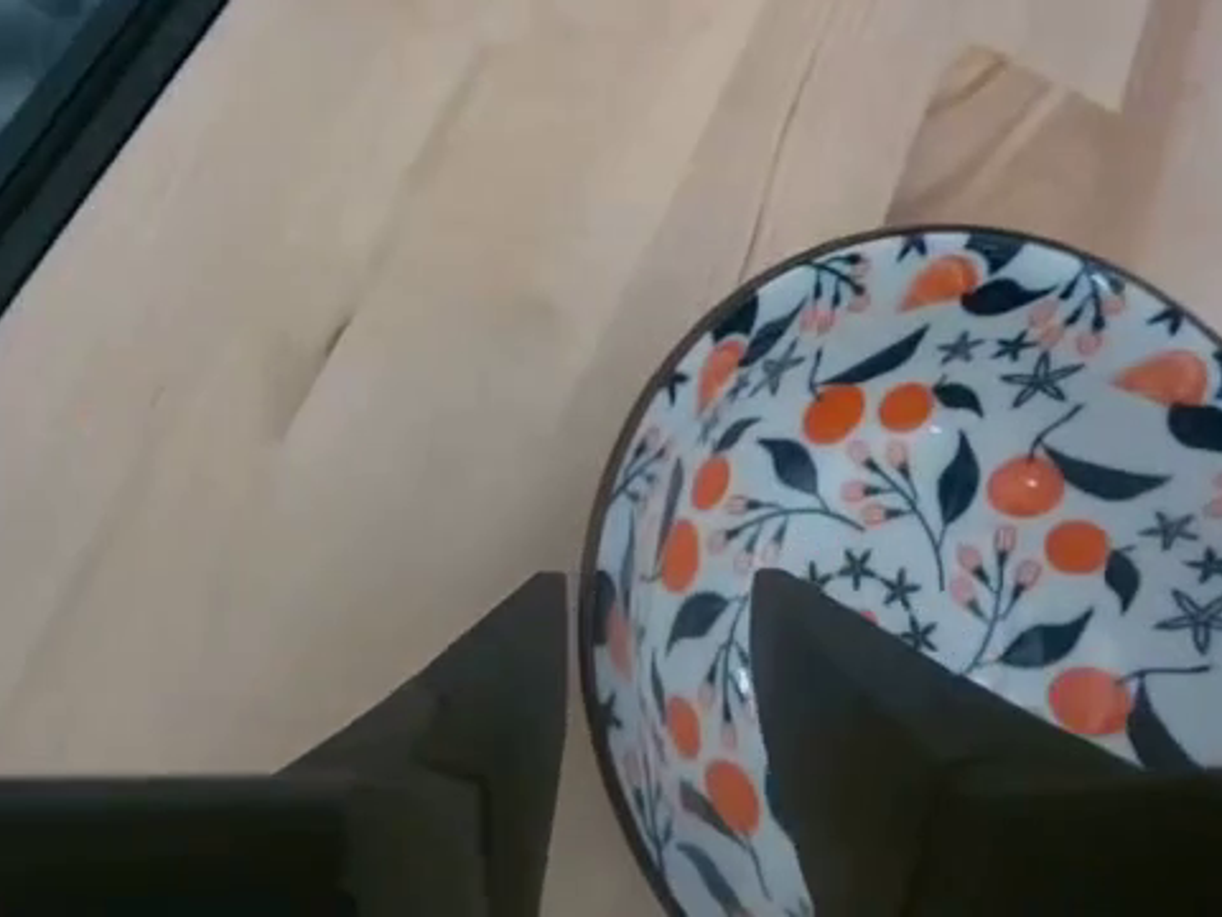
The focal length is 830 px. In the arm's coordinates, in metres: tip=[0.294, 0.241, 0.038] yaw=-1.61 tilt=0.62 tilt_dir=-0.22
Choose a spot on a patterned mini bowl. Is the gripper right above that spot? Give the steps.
Patterned mini bowl: at (1004, 533)
Going straight down, the gripper lands at: (652, 613)
Error right in the image ≈ 0.069 m
Error up in the image ≈ 0.016 m
Image right, in the arm's axes = (cos(yaw), sin(yaw)) = (cos(-1.61), sin(-1.61)) = (-0.039, -0.999)
Image up, in the arm's axes = (-sin(yaw), cos(yaw)) = (0.999, -0.039)
Move = error right × image right + error up × image up = 0.069 × (-0.039, -0.999) + 0.016 × (0.999, -0.039) = (0.013, -0.070) m
Target = tip + move = (0.294, 0.241) + (0.013, -0.070) = (0.307, 0.171) m
Distance to move = √(0.013² + (-0.070)²) = 0.071 m
Lined up (within 0.02 m)? 0.071 ≥ 0.02, so no
